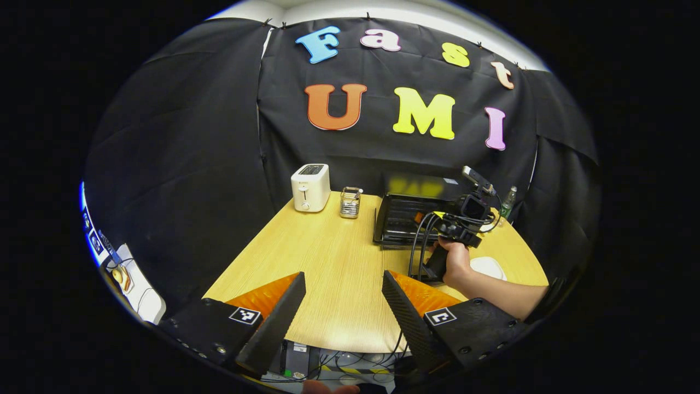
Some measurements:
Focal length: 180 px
sensor-to-spot at pixel column 343, row 210 distance: 646 mm.
spatial distance the spot at pixel column 317, row 186 to the spot at pixel column 343, row 210: 137 mm.
the spot at pixel column 317, row 186 depth from viewpoint: 612 mm.
larger camera distance the spot at pixel column 270, row 139 or the spot at pixel column 218, row 238: The spot at pixel column 270, row 139.
the spot at pixel column 243, row 223 camera distance: 787 mm.
the spot at pixel column 258, row 94 camera range: 635 mm.
Euclidean distance the spot at pixel column 258, row 94 to the spot at pixel column 243, row 223: 767 mm.
